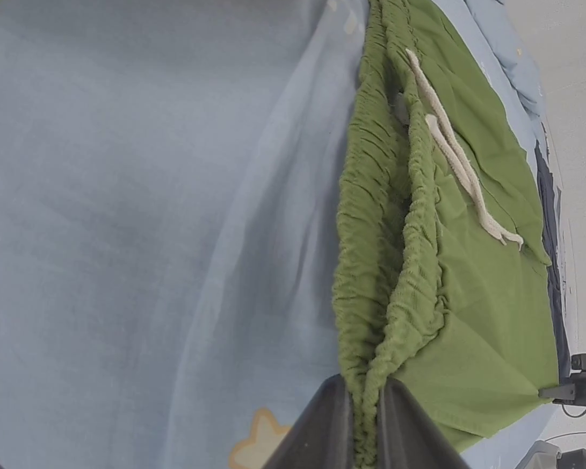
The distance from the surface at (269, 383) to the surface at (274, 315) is 1.1 inches.
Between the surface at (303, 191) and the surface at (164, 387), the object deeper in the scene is the surface at (303, 191).
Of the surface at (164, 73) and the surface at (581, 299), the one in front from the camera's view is the surface at (164, 73).
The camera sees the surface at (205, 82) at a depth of 4.2 inches.
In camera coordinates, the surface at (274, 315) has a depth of 4.3 inches.
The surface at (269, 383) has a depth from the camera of 4.0 inches.
